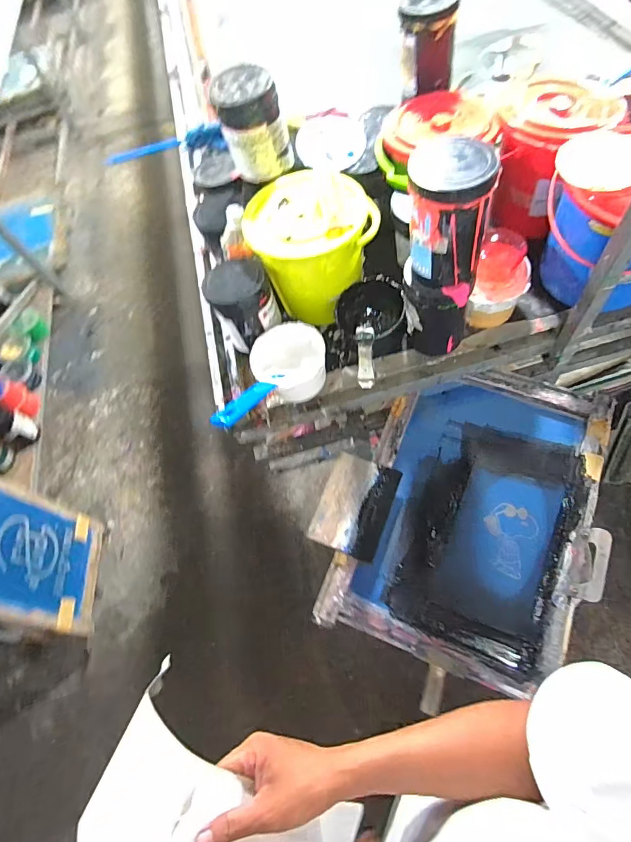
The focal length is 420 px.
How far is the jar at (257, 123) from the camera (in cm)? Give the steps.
Endpoints: (231, 66), (275, 178)
Actual size ≈ 20.9 cm
Apparent size = √((275 − 231)² + (178 − 66)²) = 120 px
Distance = focal length × actual size / apparent size = 420 × 20.9 / 120 = 73.2 cm
